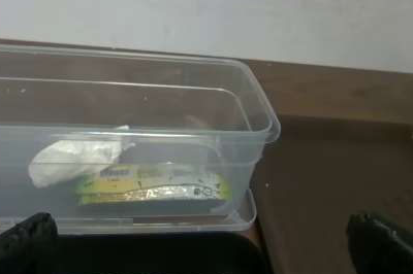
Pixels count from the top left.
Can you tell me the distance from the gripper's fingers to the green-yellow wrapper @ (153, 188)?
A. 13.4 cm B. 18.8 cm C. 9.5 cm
B.
